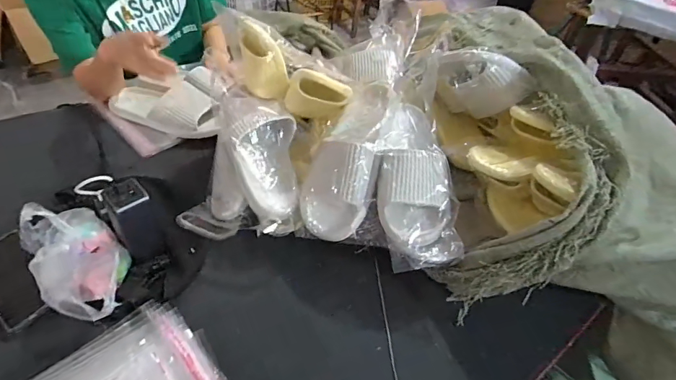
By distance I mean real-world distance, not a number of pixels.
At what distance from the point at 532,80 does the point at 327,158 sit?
0.34 meters

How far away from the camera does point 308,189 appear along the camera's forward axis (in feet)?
2.05

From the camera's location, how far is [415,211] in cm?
59.2

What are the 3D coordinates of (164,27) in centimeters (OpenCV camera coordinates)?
(-45.2, -42.3, 107.3)

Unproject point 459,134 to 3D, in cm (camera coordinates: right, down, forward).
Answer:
(24.5, -11.2, 83.4)

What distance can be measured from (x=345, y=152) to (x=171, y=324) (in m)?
0.32

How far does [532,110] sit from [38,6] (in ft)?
3.30

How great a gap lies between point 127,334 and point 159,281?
0.288 ft

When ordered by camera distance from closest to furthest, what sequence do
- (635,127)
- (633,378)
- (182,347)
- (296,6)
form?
(182,347) → (635,127) → (633,378) → (296,6)

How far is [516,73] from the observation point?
646mm

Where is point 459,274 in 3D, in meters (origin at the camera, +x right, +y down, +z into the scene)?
(0.173, 0.119, 0.590)

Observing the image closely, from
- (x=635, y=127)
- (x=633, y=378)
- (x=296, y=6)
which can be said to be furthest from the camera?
(x=296, y=6)

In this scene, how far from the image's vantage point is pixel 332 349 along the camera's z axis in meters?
0.58

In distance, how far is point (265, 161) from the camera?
0.67 metres

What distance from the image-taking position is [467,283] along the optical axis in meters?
0.58

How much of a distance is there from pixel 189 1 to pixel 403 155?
0.82 m

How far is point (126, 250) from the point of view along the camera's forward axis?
60.5 centimetres

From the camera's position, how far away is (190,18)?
1109 millimetres

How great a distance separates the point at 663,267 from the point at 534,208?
0.18 m

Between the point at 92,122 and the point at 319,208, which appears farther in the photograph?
the point at 92,122

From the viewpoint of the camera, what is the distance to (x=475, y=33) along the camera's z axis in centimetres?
79.0

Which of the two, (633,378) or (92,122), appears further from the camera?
(92,122)

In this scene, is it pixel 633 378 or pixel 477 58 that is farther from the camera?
pixel 633 378
